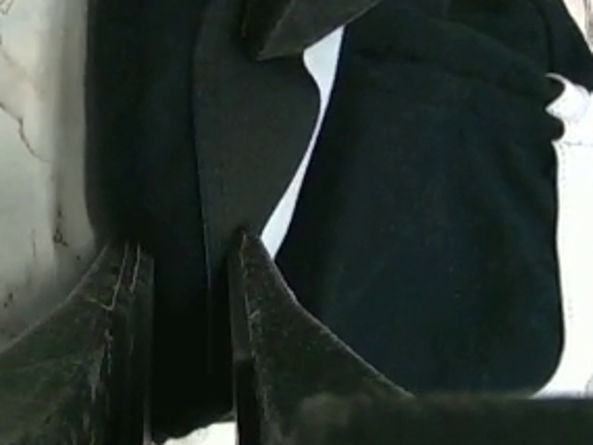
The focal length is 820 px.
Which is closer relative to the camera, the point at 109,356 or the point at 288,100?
the point at 109,356

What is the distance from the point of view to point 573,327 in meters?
0.303

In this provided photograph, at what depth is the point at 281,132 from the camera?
150 millimetres

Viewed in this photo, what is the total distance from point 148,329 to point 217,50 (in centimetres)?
4.8

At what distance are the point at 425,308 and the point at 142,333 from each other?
0.385 feet

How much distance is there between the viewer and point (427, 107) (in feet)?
0.660

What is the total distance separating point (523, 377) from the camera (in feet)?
0.798

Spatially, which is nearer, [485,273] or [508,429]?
[508,429]

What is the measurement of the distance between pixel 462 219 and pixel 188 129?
0.360 ft

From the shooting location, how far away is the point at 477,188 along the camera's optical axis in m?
0.227

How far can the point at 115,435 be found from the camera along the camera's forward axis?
0.292 ft

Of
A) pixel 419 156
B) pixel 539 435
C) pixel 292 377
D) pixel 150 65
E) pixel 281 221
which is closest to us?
pixel 539 435

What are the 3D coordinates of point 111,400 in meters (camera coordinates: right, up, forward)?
(-0.020, -0.019, 0.087)

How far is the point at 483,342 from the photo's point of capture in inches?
9.36

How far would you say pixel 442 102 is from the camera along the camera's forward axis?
206 mm

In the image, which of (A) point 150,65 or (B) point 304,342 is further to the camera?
(A) point 150,65

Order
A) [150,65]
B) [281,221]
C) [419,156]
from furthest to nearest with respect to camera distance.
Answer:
1. [419,156]
2. [281,221]
3. [150,65]

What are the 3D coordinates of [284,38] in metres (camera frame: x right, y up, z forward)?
(-0.002, 0.031, 0.136)

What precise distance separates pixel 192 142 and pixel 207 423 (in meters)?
0.048

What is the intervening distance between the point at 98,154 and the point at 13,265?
0.94 inches

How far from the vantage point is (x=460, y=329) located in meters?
0.231

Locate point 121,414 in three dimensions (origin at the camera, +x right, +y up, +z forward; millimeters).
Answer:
(-20, -22, 94)

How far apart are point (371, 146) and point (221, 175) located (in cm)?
5.3
